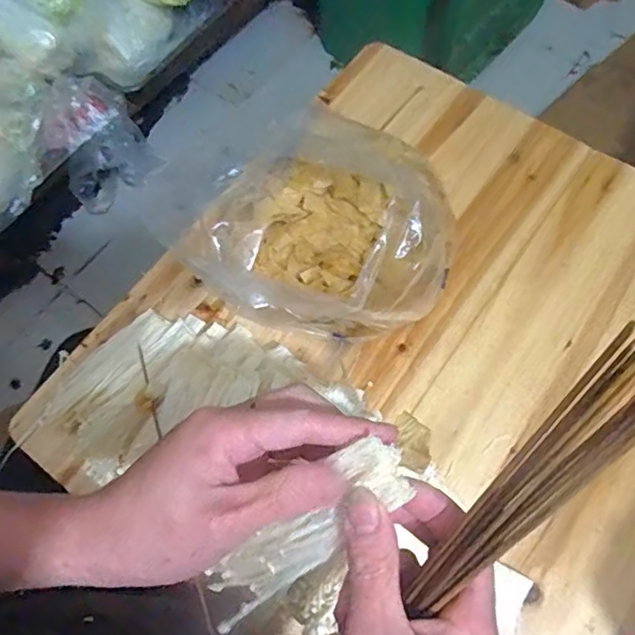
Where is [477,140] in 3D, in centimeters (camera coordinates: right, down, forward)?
(20.7, -22.9, 72.2)

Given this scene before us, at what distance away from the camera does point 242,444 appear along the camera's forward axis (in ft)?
0.900

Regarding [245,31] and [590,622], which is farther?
[245,31]

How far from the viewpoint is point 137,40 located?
1.148m

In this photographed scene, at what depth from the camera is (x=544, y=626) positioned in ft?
1.662

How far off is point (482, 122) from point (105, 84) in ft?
2.576

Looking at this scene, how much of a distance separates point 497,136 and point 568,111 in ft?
2.932

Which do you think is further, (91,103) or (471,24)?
(471,24)

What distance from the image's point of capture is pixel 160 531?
26.0 cm

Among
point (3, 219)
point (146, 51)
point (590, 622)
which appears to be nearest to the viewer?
point (590, 622)

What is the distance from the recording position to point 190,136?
1.581m

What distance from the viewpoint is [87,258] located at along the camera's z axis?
52.95 inches

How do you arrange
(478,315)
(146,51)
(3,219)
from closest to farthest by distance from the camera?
1. (478,315)
2. (3,219)
3. (146,51)

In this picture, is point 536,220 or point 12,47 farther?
point 12,47

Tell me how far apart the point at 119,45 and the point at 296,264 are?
82.3cm

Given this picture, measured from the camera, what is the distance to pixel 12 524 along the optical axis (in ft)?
0.977

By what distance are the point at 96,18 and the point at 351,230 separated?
83.9cm

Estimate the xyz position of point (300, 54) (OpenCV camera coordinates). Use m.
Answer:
(-0.049, -0.741, 1.575)

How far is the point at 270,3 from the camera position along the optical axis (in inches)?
58.61

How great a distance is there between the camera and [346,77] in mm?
779

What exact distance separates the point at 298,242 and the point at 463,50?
89.9 centimetres

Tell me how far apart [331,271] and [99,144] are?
0.742 meters

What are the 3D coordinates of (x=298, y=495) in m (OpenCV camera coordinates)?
(-0.009, 0.087, 0.273)
